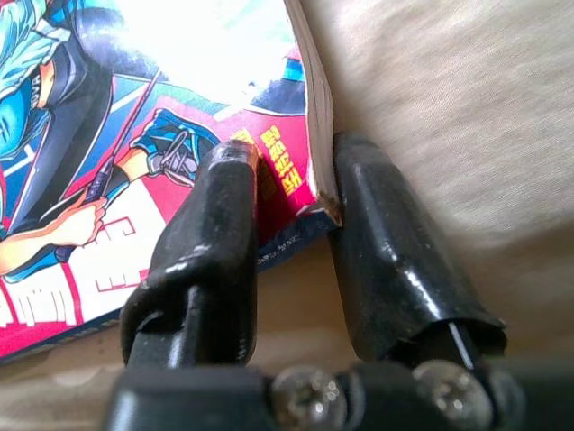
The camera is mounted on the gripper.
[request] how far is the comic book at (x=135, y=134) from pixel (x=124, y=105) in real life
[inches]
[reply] approx 0.5 inches
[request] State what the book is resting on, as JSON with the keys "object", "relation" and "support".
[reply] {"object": "book", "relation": "on", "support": "beige cloth-like surface"}
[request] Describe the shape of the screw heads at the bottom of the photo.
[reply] The screw heads are round.
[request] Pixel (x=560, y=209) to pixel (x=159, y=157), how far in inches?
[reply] I get 4.2 inches.
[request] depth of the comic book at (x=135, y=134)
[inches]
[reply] Estimated at 4.7 inches.
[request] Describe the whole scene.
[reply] Two black gripper fingers reach in from the bottom of the view, positioned around the corner of a colorful illustrated book. The cover shows cartoon-style artwork in pink, blue and white with some yellow lettering, and a bright glare near the top. The book lies on a beige, slightly wrinkled surface.
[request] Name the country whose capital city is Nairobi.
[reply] Nairobi is the capital of Kenya.
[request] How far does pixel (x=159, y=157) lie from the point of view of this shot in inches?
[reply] 4.5 inches.
